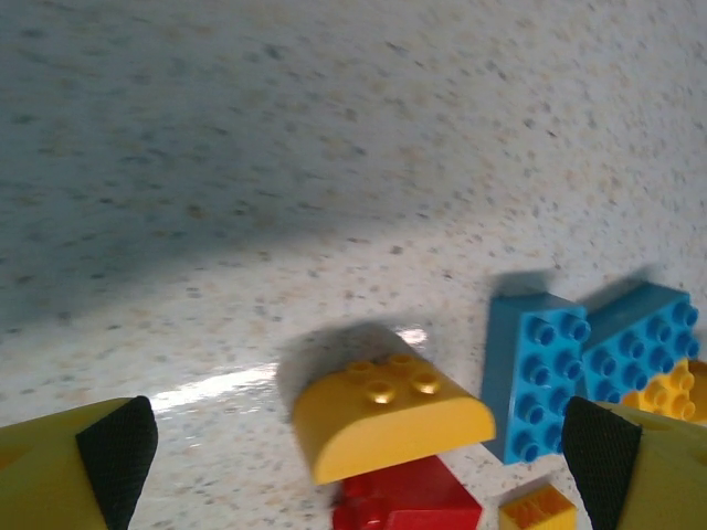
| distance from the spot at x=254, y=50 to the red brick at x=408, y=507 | 6 inches |
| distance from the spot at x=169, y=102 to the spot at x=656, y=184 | 8 inches |
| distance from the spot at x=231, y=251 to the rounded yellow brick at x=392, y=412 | 3 inches |
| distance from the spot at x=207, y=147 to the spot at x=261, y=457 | 4 inches |
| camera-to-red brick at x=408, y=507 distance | 6 inches |
